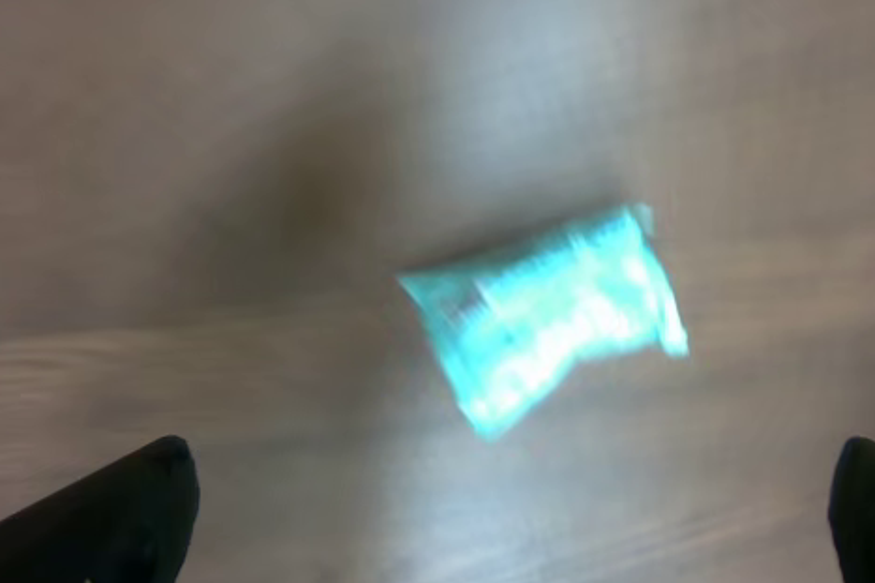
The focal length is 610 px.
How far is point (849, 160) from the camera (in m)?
0.325
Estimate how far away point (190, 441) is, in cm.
32.2
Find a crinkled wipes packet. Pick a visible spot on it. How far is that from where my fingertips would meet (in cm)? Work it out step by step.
Where the fingertips would meet: at (496, 472), depth ~ 9.5 cm
Crinkled wipes packet: at (551, 302), depth ~ 29.4 cm
Forward = object depth - fingertip depth = 29.4 - 9.5 = 19.9 cm
Right of the fingertips ~ 2.5 cm
Down from the fingertips ~ -1.2 cm
Straight-line distance = sqrt(forward**2 + right**2 + down**2) = sqrt(19.9**2 + 2.5**2 + (-1.2)**2) = 20.1 cm
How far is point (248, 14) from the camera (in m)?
0.279
